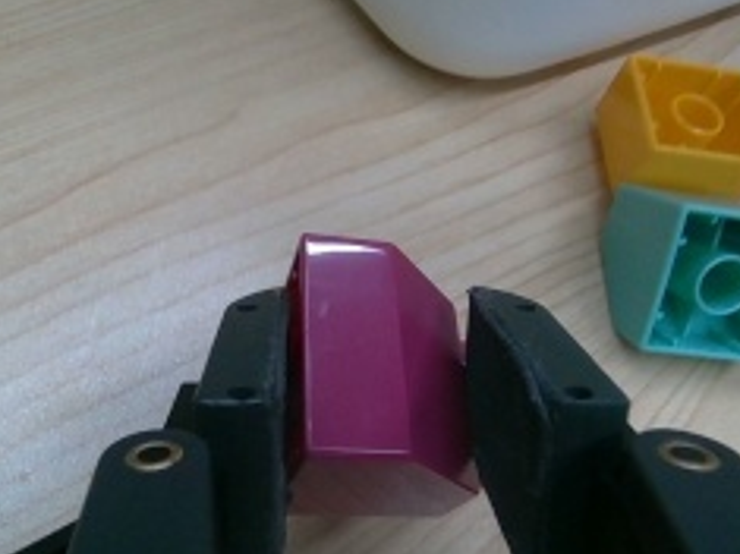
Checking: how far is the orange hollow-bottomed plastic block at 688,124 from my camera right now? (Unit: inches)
I'd say 6.7 inches.
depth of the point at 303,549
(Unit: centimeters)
About 12.2 centimeters.
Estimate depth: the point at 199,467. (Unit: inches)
I'd estimate 2.6 inches.
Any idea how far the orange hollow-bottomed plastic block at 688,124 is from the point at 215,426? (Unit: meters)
~0.144 meters
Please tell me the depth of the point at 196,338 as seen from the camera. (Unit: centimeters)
Its depth is about 13.9 centimeters.
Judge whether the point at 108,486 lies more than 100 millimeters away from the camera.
no
